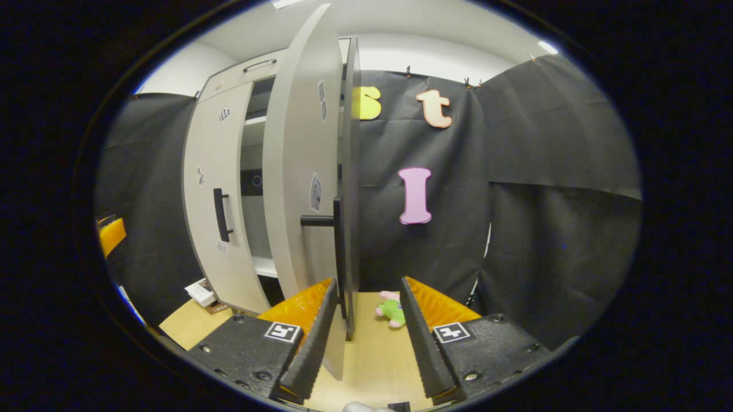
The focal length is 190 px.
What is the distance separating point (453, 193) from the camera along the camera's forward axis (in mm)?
925

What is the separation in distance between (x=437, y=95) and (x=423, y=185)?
64.1 centimetres

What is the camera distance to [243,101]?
0.310 m

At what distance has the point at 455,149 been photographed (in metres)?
0.883

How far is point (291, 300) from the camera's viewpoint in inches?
3.95

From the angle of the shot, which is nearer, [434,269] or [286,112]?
[286,112]

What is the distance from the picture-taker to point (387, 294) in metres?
0.710

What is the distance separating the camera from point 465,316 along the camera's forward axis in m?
0.077

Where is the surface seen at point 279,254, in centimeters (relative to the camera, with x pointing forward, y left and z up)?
(11.8, 6.4, -3.6)

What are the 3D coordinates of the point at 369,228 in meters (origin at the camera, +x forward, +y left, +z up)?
(0.958, -0.010, -0.105)

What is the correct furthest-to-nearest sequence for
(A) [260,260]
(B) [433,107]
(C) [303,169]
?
1. (B) [433,107]
2. (A) [260,260]
3. (C) [303,169]

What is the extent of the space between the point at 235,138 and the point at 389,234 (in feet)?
2.774

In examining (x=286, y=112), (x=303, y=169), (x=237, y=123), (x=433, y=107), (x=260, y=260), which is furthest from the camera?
(x=433, y=107)

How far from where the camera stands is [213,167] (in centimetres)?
34.2

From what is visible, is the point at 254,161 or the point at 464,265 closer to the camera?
the point at 254,161

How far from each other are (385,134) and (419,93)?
39.3cm

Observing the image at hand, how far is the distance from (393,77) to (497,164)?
84.7 cm

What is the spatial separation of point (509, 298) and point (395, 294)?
2.263 ft

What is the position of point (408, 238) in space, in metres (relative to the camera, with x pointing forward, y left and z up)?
(0.972, -0.223, -0.173)

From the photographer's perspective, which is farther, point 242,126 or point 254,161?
point 254,161

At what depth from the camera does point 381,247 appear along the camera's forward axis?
0.979 meters

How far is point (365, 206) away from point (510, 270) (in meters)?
0.911

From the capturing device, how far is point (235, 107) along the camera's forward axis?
1.025 feet
